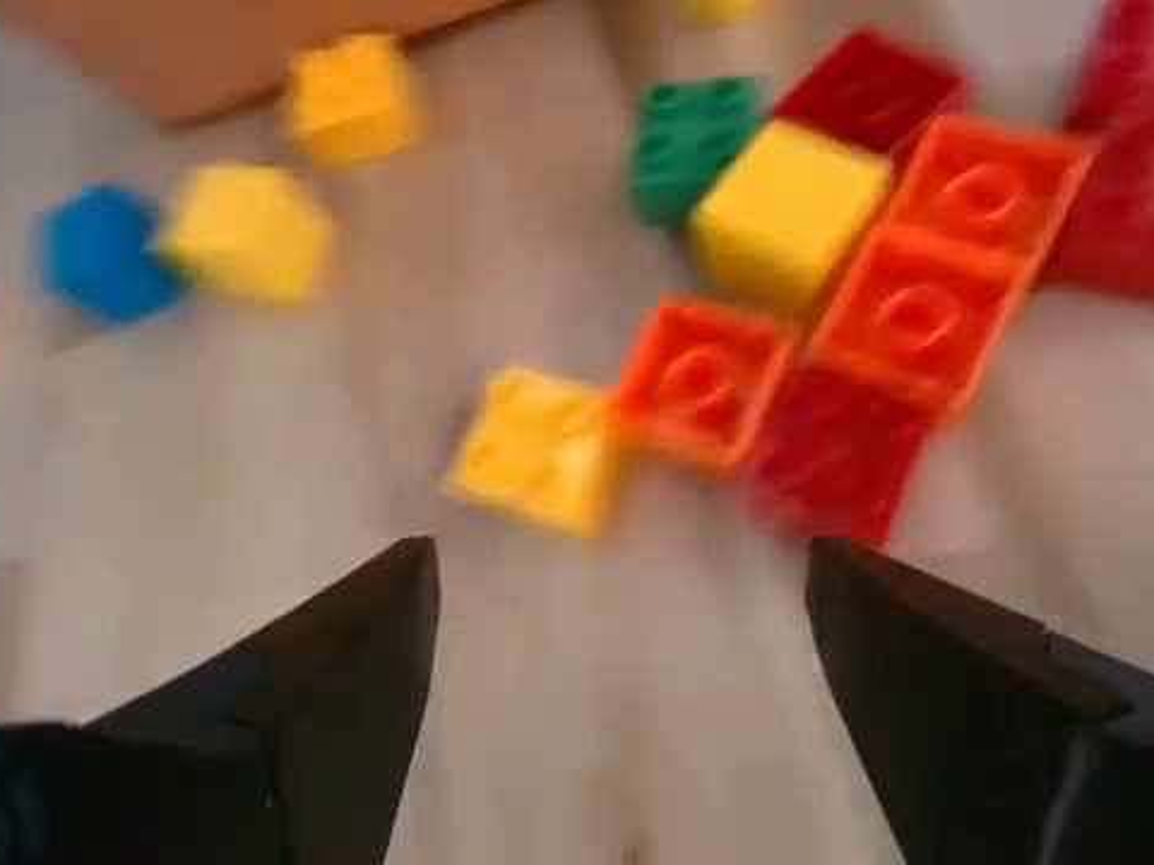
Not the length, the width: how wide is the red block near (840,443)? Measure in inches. 1.1
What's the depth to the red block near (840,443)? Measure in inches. 6.2
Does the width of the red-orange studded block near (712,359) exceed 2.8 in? nope
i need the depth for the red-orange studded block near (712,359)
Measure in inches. 6.8
